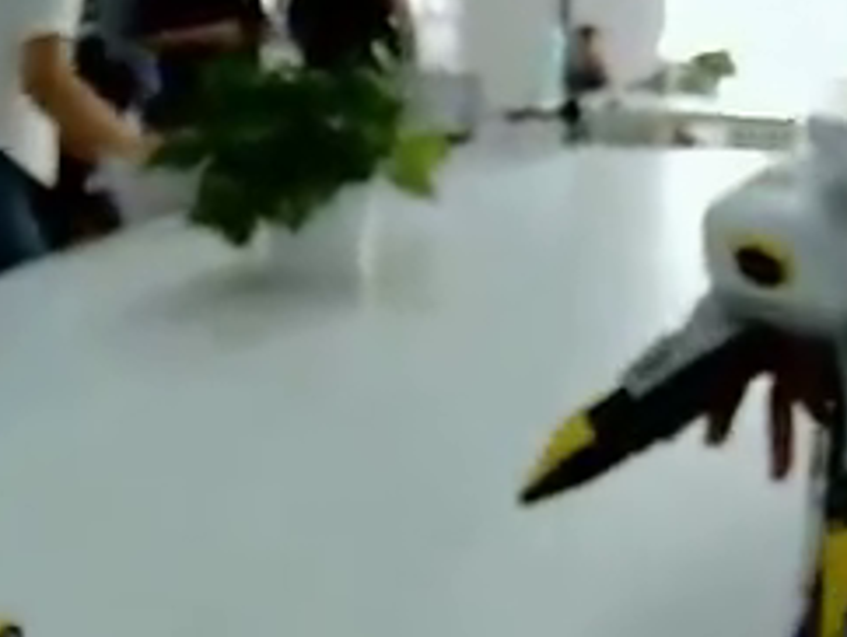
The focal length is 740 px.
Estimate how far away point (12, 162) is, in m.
1.264
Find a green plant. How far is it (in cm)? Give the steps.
Location: (274, 141)
Endpoints: (178, 167), (405, 107)
Span in the image = sqrt((405 - 178)**2 + (167 - 107)**2) = 235 px
True span ~ 28.7 cm
Distance = focal length * true span / span in the image = 740 * 28.7 / 235 = 90.4 cm
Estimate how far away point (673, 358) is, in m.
0.316
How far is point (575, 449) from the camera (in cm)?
31.5
